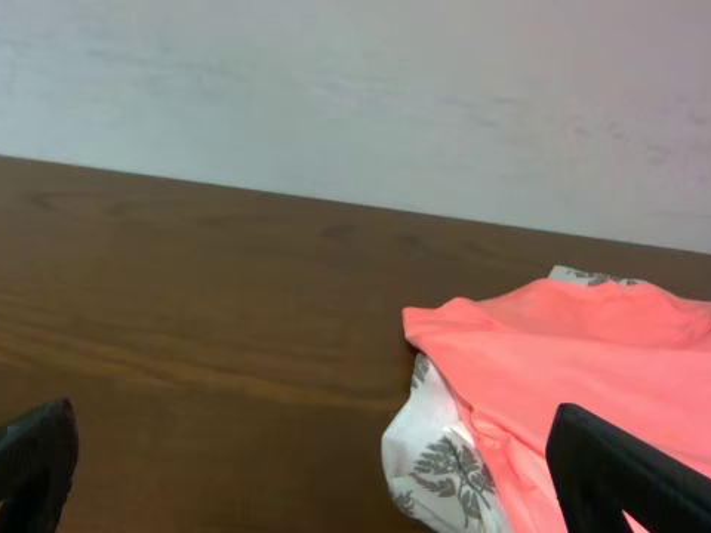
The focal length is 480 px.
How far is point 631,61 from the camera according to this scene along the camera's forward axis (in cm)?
53.8

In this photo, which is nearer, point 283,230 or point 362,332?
point 362,332

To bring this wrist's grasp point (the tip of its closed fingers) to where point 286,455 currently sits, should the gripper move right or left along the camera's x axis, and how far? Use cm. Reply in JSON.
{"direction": "left", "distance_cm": 3.2}

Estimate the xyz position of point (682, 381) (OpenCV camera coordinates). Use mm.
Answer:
(221, 78, 346)

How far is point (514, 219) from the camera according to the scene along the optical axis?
24.72 inches

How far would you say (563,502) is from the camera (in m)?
0.096

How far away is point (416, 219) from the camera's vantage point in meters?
0.602

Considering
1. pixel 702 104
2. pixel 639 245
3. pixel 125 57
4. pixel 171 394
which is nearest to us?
pixel 171 394

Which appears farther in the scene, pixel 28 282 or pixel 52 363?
pixel 28 282

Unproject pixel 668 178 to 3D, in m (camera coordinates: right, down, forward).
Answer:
(0.371, -0.105, 0.603)

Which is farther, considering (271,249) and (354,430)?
(271,249)

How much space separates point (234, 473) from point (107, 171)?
1.541 ft

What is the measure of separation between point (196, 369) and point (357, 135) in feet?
1.155

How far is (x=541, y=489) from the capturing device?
26.6cm

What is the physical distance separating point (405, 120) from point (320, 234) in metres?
0.168

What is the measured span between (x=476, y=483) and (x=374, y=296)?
8.04 inches

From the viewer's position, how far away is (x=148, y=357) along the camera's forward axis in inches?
12.93

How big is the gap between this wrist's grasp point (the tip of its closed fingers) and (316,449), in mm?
211

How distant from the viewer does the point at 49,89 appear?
538 mm

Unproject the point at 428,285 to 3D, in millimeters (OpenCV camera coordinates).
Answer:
(70, 18, 477)

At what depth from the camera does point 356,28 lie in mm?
515

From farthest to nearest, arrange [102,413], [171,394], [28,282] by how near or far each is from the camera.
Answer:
[28,282] → [171,394] → [102,413]

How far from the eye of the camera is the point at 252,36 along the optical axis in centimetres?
51.5

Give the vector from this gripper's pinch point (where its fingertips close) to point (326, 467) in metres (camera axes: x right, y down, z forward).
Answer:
(-0.008, 0.083, 0.186)

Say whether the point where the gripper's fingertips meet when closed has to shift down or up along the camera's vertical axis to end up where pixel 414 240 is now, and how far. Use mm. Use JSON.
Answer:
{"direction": "up", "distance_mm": 64}

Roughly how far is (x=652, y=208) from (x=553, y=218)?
0.117m

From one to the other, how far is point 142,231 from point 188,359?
20.0 cm
